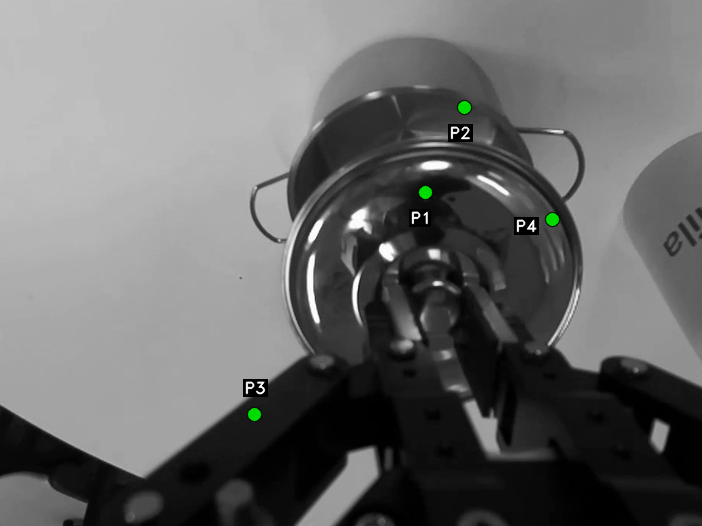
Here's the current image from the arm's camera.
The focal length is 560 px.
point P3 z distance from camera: 104 mm
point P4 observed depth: 184 mm
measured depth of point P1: 179 mm
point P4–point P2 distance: 52 mm
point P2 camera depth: 202 mm
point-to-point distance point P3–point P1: 100 mm
